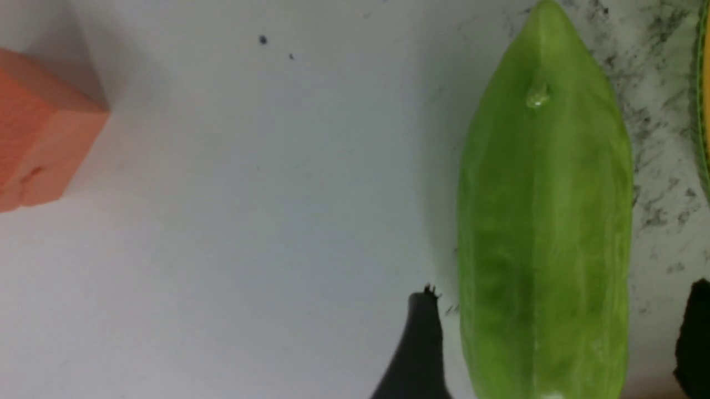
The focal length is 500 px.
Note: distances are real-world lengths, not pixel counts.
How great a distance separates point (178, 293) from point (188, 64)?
79mm

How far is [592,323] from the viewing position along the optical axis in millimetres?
141

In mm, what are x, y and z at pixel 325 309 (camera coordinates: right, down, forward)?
(-14, 36, 181)

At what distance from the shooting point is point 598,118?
0.14 meters

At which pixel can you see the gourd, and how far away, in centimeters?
(547, 222), 13.6 centimeters

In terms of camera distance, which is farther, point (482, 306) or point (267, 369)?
point (267, 369)

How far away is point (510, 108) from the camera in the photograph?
14.0 cm

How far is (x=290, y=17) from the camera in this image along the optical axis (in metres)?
0.17

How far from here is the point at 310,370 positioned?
18.3 cm

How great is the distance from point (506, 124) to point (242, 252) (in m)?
0.10

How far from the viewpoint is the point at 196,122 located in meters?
0.17

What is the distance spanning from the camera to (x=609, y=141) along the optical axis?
0.14 m

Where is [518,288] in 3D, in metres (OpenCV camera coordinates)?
(0.043, 0.023, 0.141)

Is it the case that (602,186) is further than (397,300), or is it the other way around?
(397,300)

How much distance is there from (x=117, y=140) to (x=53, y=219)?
0.04 metres

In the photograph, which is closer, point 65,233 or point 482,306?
point 482,306

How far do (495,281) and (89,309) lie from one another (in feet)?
0.45

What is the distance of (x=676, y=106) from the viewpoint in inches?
7.23
